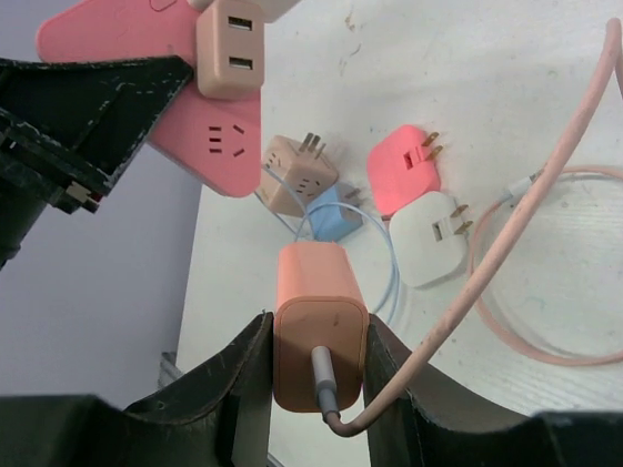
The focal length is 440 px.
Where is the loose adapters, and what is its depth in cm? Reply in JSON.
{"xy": [403, 169], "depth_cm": 34.4}
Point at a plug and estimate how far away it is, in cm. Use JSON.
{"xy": [317, 301], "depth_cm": 12.4}
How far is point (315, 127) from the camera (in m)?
0.46
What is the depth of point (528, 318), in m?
0.28
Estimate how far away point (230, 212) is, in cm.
59.6
